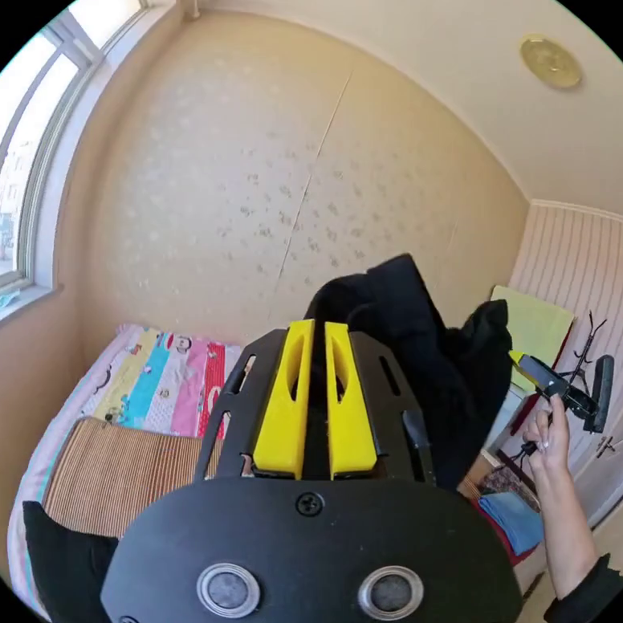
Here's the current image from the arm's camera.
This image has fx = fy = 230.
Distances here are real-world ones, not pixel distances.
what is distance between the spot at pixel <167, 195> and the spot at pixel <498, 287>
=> 9.8ft
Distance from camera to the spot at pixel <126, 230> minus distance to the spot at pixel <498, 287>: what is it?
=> -2.9ft
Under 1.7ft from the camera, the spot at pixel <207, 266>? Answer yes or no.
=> no
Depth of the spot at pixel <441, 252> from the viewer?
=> 5.5ft
